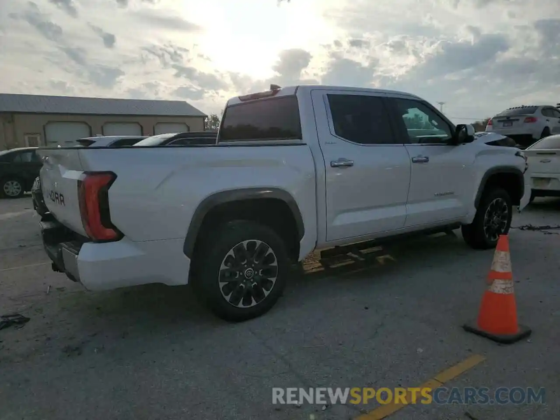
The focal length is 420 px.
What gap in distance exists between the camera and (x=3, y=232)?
25.0 feet

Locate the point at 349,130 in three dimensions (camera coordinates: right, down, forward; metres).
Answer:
(0.70, -0.80, 4.20)

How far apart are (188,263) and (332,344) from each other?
4.17 ft

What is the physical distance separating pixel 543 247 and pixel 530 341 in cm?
335

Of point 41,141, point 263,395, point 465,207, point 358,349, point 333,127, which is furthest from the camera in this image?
point 41,141

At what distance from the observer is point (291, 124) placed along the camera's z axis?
4.09 m

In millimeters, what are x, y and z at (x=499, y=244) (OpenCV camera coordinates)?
(1740, 275, 3311)

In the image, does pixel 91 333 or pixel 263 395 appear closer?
pixel 263 395

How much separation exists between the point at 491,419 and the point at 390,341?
0.95 meters

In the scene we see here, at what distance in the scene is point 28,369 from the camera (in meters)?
2.92

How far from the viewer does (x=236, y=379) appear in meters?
2.78

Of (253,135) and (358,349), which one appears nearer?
(358,349)

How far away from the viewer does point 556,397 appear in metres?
2.53

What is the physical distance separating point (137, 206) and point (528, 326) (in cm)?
325

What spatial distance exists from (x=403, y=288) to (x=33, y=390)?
335cm

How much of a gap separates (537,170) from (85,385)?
30.2ft

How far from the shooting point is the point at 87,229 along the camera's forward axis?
9.42 feet

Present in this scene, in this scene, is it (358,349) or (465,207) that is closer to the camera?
(358,349)

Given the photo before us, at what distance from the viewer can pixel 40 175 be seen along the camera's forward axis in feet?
13.1

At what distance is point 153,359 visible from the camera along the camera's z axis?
3.04m

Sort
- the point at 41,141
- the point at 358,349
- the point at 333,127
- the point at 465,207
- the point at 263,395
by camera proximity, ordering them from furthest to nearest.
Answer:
the point at 41,141
the point at 465,207
the point at 333,127
the point at 358,349
the point at 263,395

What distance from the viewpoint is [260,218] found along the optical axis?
384 cm

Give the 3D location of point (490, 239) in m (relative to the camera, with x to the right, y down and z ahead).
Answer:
(2.85, 0.40, 5.68)
